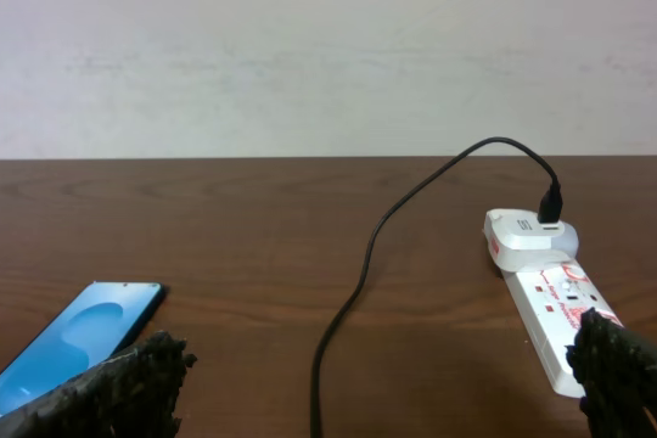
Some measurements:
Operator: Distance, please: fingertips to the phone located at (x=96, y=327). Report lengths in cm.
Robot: The phone located at (x=96, y=327) sits 30.6 cm from the gripper's fingertips.
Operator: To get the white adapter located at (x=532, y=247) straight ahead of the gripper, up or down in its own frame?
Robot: In gripper coordinates, the vertical direction toward the white adapter located at (x=532, y=247) is down.
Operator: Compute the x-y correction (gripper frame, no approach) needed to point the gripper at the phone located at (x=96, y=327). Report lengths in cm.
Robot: The alignment correction needed for the phone located at (x=96, y=327) in the tool frame is 21.3 cm left and 13.7 cm down.
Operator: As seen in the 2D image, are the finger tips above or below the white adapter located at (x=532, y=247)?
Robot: The finger tips appear below the white adapter located at (x=532, y=247) in the 2D image.
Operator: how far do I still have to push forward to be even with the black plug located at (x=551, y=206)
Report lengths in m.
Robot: Measured along the approach axis, the fingertips are short of the black plug located at (x=551, y=206) by 0.234 m.
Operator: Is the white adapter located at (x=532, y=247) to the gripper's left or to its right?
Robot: To bring the tool in line with the white adapter located at (x=532, y=247), nudge it right.
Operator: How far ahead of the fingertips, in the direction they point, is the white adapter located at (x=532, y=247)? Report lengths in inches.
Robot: The forward distance from the fingertips along the approach axis to the white adapter located at (x=532, y=247) is 8.3 in.
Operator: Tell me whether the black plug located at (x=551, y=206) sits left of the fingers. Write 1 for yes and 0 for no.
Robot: 0
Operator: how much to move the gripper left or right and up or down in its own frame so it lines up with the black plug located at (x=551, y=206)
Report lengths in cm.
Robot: In the gripper's frame, pointing the fingers straight at the black plug located at (x=551, y=206) calls for a shift of 15.5 cm right and 5.7 cm down.
